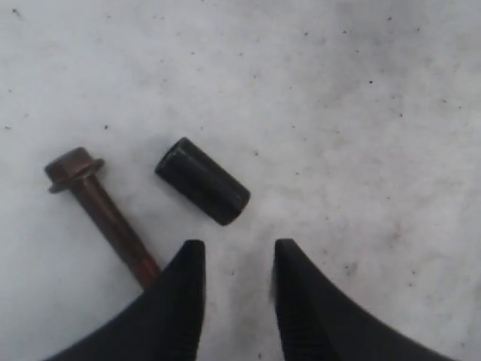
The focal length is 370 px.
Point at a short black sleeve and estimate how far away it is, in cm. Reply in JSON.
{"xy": [203, 180], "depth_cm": 13.7}
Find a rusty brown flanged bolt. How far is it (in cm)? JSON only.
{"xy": [101, 207], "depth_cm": 13.5}
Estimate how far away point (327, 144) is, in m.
0.160
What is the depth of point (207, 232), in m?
0.156
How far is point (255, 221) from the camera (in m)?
0.160
